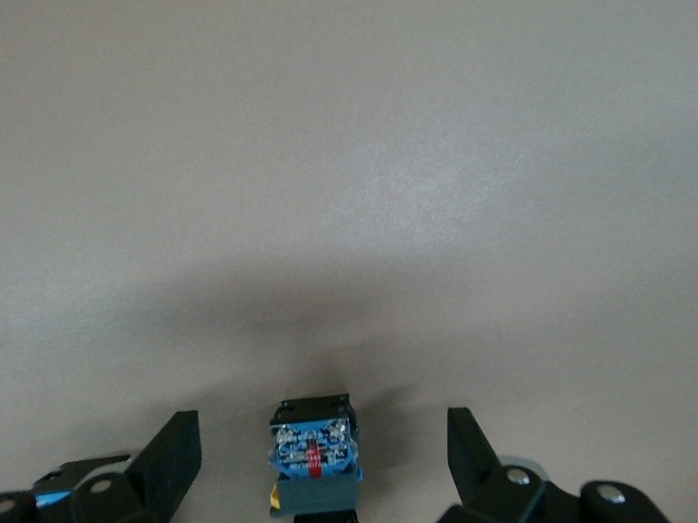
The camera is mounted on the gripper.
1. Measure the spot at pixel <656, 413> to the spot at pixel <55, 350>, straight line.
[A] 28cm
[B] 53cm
[A]
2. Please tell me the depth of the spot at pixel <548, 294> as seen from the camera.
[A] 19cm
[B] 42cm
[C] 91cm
[A]
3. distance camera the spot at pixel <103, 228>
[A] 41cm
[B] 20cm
[B]
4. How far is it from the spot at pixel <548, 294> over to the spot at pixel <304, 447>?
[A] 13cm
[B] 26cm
[A]
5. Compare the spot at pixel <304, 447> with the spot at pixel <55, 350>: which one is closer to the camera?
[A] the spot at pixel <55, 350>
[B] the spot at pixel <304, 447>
[B]
